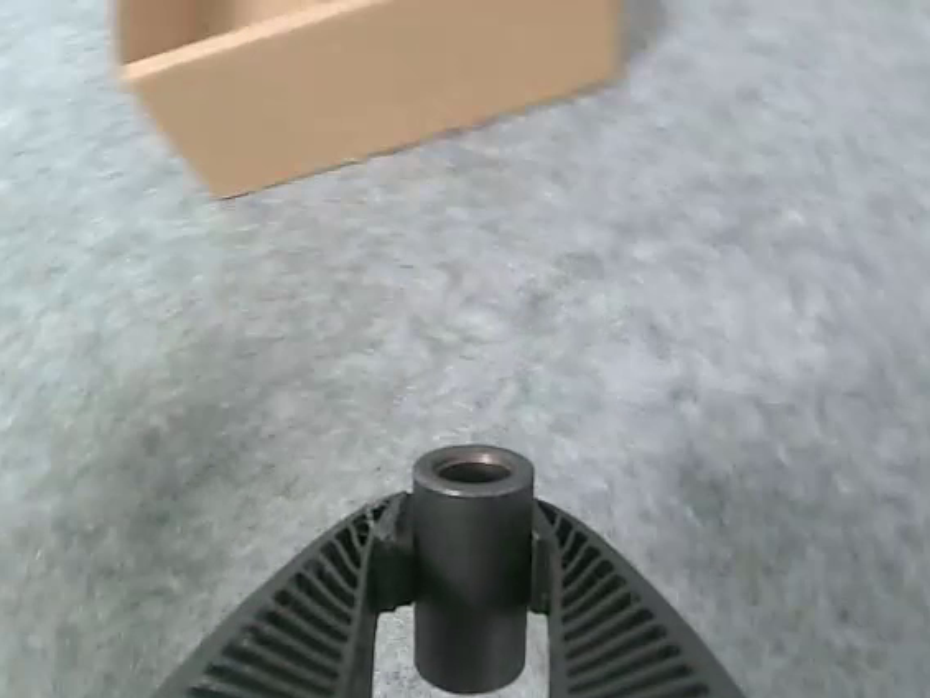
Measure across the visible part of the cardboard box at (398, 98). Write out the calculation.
True span ≈ 16.1 cm
Edge pixels: (142, 98), (547, 98)
Apparent span = 547 - 142 = 405 px
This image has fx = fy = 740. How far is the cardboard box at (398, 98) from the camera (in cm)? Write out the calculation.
Distance = focal length * true span / apparent span = 740 * 16.1 / 405 = 29.4 cm
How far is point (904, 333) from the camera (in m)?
0.247
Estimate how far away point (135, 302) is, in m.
0.312
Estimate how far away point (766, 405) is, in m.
0.244
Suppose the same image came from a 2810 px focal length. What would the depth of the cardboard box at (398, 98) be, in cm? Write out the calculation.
Distance = focal length * true span / apparent span = 2810 * 16.1 / 405 = 111.7 cm
